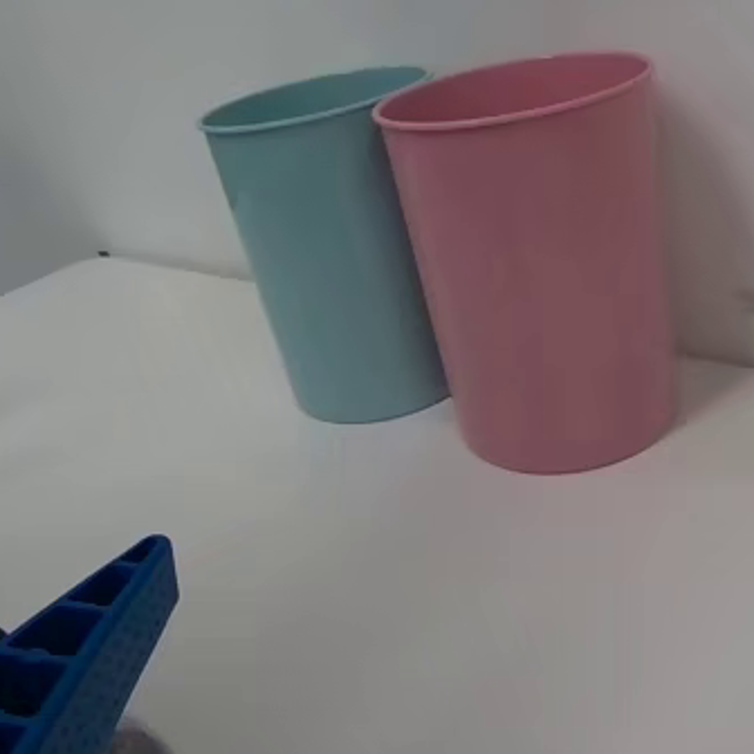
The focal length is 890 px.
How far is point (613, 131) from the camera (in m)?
0.456
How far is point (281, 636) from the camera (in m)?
0.451
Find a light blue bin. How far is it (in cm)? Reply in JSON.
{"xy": [310, 189], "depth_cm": 55.3}
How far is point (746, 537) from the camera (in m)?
0.456
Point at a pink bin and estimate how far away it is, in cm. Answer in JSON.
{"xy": [535, 230], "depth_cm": 46.7}
